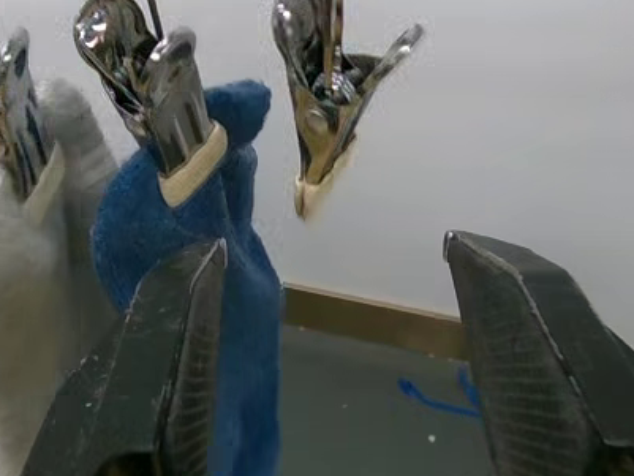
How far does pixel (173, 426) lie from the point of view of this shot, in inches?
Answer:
Roughly 2.6 in.
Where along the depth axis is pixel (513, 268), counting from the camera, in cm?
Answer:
Roughly 8.4 cm.
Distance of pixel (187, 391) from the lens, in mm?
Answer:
Roughly 72 mm.
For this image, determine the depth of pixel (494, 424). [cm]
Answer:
Roughly 8.9 cm.
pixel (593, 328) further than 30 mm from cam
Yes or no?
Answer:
Yes.
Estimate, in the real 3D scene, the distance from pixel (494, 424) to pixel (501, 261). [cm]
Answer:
Roughly 2.3 cm.
